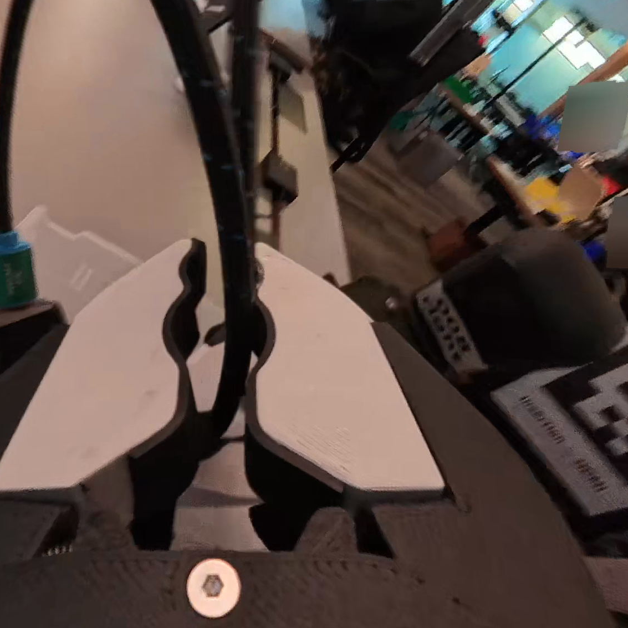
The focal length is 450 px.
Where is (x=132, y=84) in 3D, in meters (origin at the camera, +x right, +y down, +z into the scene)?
(-0.317, -0.402, 0.694)

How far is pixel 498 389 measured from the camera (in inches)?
30.76

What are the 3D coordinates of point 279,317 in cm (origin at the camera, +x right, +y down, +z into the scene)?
(-0.9, 0.0, 9.7)

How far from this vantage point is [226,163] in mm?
77

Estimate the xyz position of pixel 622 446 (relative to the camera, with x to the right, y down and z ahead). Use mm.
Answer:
(389, 165, 700)

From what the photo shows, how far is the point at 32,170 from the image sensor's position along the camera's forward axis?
43.9 cm

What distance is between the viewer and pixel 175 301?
0.315 feet

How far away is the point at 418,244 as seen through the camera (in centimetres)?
334.5

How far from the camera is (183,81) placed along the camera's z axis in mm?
71

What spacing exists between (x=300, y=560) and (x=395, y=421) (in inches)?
1.18

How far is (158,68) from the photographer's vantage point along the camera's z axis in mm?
796

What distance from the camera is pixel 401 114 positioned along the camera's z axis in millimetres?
4847

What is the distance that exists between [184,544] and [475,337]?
26.4cm

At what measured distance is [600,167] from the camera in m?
4.528
